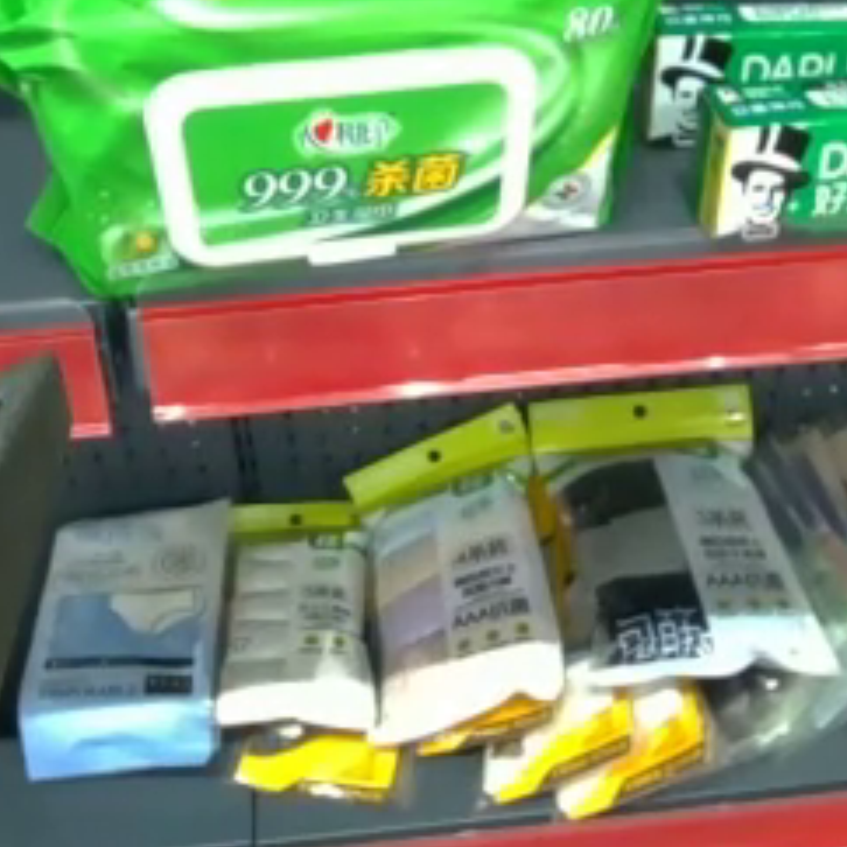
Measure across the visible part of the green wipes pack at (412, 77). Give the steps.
Real size ≈ 17.5 cm
Edge pixels: (40, 124), (641, 49)
Apparent size = √((641 - 40)² + (124 - 49)²) = 606 px
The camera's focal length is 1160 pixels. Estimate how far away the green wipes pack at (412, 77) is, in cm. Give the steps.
Depth = focal length · real size / apparent size = 1160 · 17.5 / 606 = 33.5 cm
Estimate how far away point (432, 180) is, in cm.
35.2
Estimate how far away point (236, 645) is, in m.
0.743
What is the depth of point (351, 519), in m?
0.829
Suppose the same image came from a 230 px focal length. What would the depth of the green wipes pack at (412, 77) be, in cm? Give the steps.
Depth = focal length · real size / apparent size = 230 · 17.5 / 606 = 6.6 cm
